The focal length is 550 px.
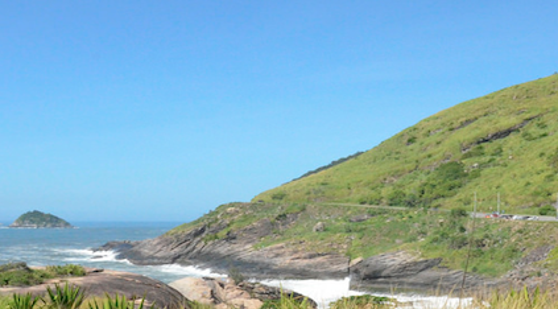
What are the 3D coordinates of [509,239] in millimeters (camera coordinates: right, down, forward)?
(18893, 6959, 43414)

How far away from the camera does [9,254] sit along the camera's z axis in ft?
254

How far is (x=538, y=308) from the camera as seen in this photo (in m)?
6.44

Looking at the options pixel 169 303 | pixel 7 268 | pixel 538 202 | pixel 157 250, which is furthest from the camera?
pixel 157 250

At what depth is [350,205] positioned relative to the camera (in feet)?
247

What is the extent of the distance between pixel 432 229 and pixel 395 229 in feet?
14.5

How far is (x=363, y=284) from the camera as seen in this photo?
154ft

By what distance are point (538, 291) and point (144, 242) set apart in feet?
255

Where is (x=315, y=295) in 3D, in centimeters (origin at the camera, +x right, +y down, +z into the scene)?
(303, 1127, 4339)

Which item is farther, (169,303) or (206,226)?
(206,226)

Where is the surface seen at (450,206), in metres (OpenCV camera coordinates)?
(21.47, 6.54, 67.16)

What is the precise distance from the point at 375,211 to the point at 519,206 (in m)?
17.9

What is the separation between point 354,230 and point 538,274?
26756 mm

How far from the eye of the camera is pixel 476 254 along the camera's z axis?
1692 inches

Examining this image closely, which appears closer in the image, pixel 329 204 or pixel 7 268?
pixel 7 268

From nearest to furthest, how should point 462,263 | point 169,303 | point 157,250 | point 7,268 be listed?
point 169,303 → point 7,268 → point 462,263 → point 157,250

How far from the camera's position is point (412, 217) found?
2401 inches

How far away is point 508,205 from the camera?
59.7m

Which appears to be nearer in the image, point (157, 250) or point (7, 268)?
point (7, 268)

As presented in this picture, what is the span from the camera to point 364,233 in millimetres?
58520

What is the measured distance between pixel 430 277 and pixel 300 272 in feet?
54.6

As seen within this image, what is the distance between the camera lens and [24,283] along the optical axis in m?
14.8

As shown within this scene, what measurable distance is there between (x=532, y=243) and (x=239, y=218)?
42286 mm
